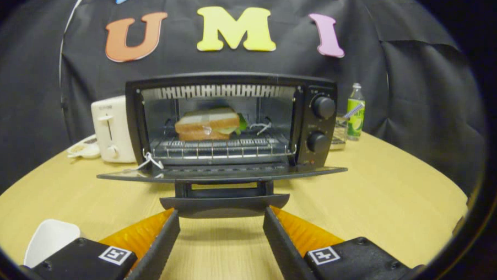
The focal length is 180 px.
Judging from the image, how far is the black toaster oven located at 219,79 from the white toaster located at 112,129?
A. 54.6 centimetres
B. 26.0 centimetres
B

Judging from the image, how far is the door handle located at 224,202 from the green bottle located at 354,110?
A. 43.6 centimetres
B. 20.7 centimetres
A

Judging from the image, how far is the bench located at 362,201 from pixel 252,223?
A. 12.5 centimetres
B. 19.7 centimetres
B

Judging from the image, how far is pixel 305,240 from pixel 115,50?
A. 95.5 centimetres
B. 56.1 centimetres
A

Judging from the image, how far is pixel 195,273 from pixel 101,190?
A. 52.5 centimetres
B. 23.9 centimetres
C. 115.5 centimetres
B

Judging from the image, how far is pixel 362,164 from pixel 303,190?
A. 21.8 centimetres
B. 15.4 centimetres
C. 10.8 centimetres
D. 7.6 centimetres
A

